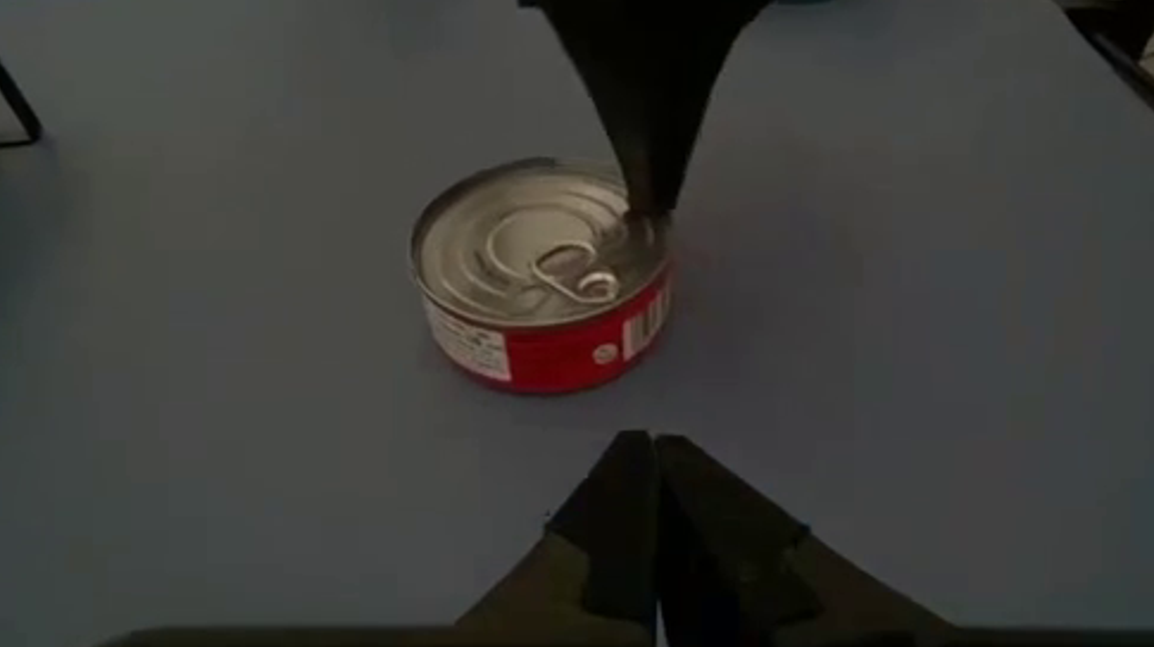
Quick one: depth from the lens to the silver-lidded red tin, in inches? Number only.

9.3

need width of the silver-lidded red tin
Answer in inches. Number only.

3.1

